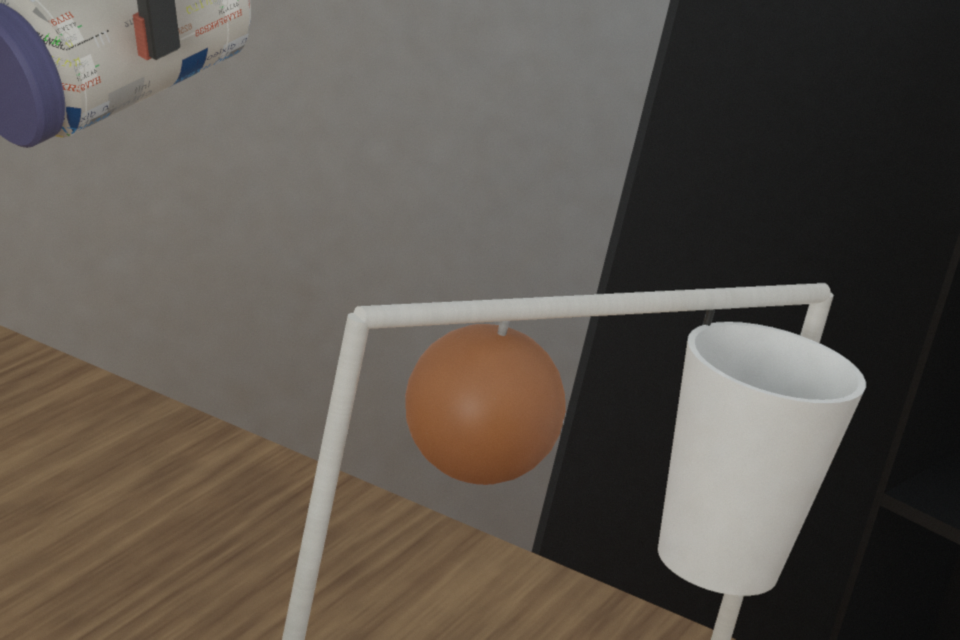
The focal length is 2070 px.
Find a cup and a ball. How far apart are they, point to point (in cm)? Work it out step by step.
Cup: at (750, 451), depth ≈ 85.9 cm
Ball: at (485, 404), depth ≈ 82.2 cm
Gap across the image ≈ 11.2 cm
Depth gap = 85.9 − 82.2 = 3.7 cm
Total distance = √(gap across the image² + depth gap²) = √(11.2² + 3.7²) = 11.8 cm
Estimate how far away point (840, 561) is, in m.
2.248
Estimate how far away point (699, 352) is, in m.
0.898
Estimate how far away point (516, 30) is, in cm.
284.2
